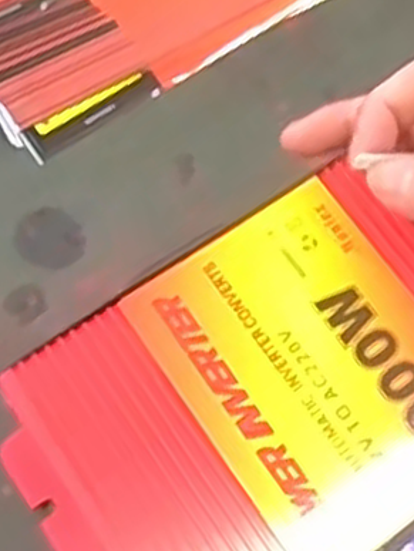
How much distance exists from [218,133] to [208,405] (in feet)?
0.47

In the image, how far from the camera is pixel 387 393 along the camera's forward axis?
30.9 cm

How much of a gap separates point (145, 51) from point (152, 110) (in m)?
0.03

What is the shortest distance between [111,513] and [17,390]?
0.158 feet

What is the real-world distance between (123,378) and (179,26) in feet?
0.57

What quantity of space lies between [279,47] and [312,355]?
0.545 feet

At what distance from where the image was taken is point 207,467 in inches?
11.91

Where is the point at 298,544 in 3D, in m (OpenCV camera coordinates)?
(0.027, 0.078, 0.293)

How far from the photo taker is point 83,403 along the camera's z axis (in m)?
0.31

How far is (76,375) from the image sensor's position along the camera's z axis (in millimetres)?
312

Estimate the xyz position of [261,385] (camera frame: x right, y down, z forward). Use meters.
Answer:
(0.017, 0.034, 0.311)

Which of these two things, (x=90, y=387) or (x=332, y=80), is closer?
(x=90, y=387)

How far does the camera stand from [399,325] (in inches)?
12.45

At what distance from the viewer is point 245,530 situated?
0.29 meters

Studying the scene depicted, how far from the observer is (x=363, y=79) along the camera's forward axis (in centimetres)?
42.7

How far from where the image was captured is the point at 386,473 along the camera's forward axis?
301 mm

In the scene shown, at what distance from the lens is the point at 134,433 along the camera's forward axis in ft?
1.00

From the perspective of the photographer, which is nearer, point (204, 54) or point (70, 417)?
point (70, 417)

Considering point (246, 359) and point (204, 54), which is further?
point (204, 54)

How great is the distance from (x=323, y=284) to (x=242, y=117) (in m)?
0.12

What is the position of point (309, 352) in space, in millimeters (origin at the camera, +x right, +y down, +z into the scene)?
(33, 24, 314)
